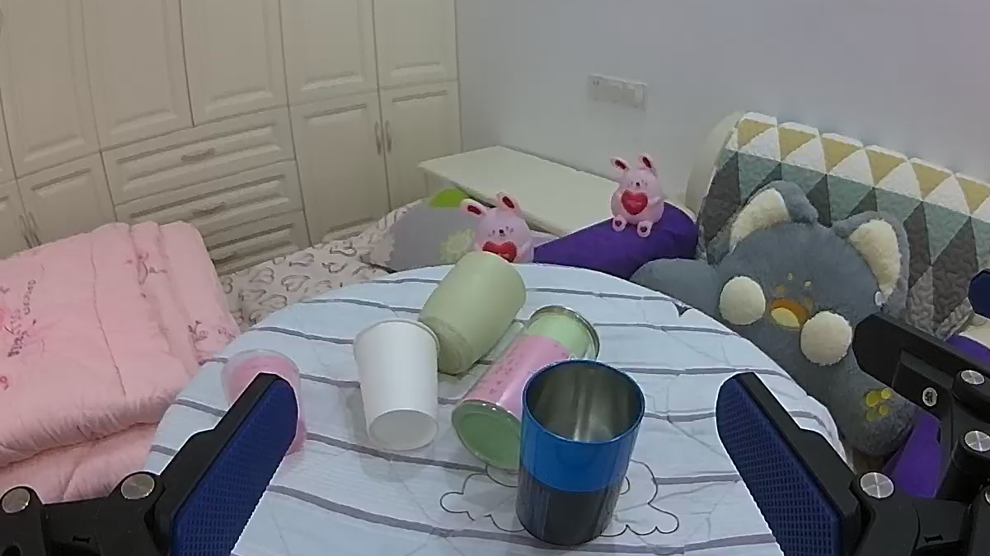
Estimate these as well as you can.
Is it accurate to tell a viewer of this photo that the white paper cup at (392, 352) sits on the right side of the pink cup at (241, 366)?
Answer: yes
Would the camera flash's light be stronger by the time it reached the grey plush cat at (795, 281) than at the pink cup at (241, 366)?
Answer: no
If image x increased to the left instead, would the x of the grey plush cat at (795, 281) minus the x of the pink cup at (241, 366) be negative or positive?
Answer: negative
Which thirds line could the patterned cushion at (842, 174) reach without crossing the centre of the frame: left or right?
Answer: right
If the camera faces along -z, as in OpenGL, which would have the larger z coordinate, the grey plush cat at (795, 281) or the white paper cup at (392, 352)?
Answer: the white paper cup
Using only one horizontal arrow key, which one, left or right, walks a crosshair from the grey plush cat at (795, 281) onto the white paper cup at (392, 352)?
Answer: left
